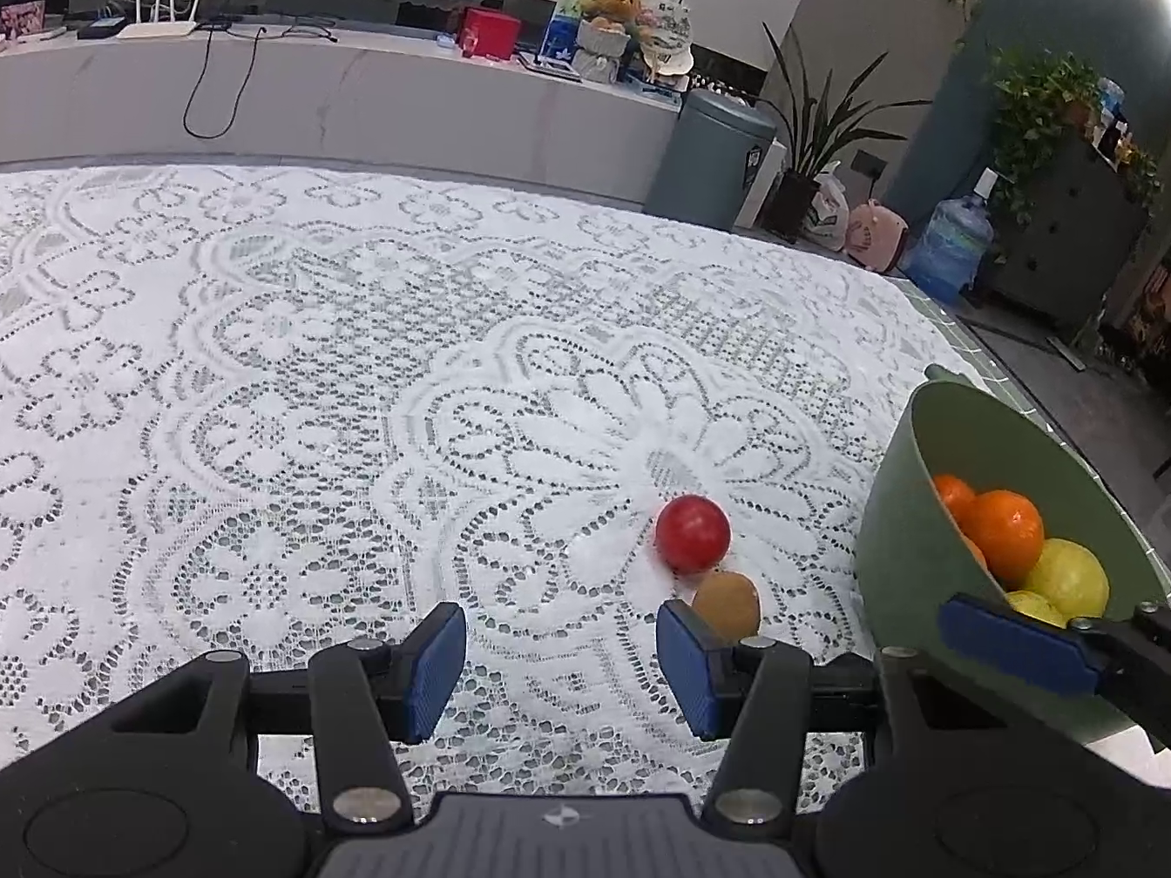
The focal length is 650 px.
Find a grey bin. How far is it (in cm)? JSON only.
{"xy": [719, 145], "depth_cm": 146.6}
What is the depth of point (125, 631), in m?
0.167
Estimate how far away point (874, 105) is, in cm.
181.2
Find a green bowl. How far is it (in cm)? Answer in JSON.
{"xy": [912, 554], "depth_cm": 21.7}
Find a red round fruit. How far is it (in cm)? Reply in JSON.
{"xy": [694, 530], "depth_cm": 24.5}
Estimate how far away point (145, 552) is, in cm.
18.9
